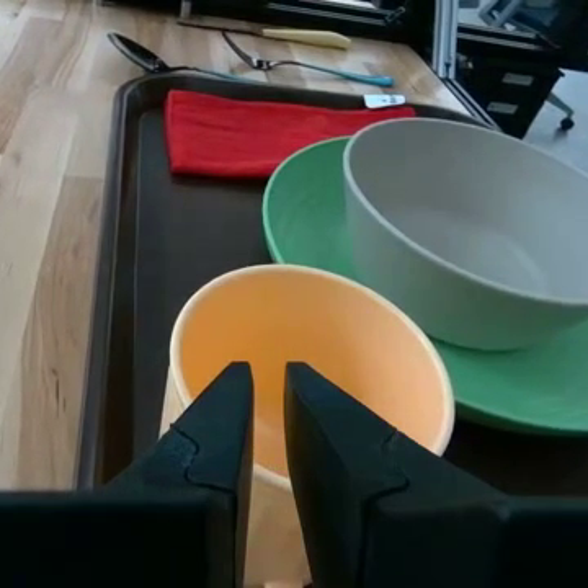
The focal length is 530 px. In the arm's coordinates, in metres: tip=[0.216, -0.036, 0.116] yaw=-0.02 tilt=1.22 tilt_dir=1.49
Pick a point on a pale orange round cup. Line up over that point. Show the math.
Pale orange round cup: pixel (275, 316)
Spot straight below the gripper: below the image
Error right in the image ≈ 0.015 m
Error up in the image ≈ 0.071 m
Image right, in the arm's axes = (cos(yaw), sin(yaw)) = (cos(-0.02), sin(-0.02)) = (1.000, -0.020)
Image up, in the arm's axes = (-sin(yaw), cos(yaw)) = (0.020, 1.000)
Move = error right * image right + error up * image up = 0.015 * (1.000, -0.020) + 0.071 * (0.020, 1.000) = (0.016, 0.071) m
Target = tip + move = (0.216, -0.036) + (0.016, 0.071) = (0.232, 0.035) m
Length of the move = sqrt(0.016^2 + 0.071^2) = 0.073 m
Lined up to begin with (within 0.02 m)? 0.073 >= 0.02, so no
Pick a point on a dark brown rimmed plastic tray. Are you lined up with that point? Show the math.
Dark brown rimmed plastic tray: pixel (180, 221)
Spot straight below the gripper: below the image
Error right in the image ≈ -0.025 m
Error up in the image ≈ 0.231 m
Image right, in the arm's axes = (cos(yaw), sin(yaw)) = (cos(-0.02), sin(-0.02)) = (1.000, -0.020)
Image up, in the arm's axes = (-sin(yaw), cos(yaw)) = (0.020, 1.000)
Move = error right * image right + error up * image up = -0.025 * (1.000, -0.020) + 0.231 * (0.020, 1.000) = (-0.020, 0.232) m
Target = tip + move = (0.216, -0.036) + (-0.020, 0.232) = (0.196, 0.196) m
Length of the move = sqrt((-0.020)^2 + 0.232^2) = 0.233 m
Lined up (within 0.02 m)? 0.233 >= 0.02, so no
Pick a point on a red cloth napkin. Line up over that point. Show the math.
Red cloth napkin: pixel (234, 138)
Spot straight below the gripper: below the image
Error right in the image ≈ 0.011 m
Error up in the image ≈ 0.342 m
Image right, in the arm's axes = (cos(yaw), sin(yaw)) = (cos(-0.02), sin(-0.02)) = (1.000, -0.020)
Image up, in the arm's axes = (-sin(yaw), cos(yaw)) = (0.020, 1.000)
Move = error right * image right + error up * image up = 0.011 * (1.000, -0.020) + 0.342 * (0.020, 1.000) = (0.018, 0.342) m
Target = tip + move = (0.216, -0.036) + (0.018, 0.342) = (0.234, 0.306) m
Length of the move = sqrt(0.018^2 + 0.342^2) = 0.342 m
Lined up to begin with (within 0.02 m)? 0.342 >= 0.02, so no
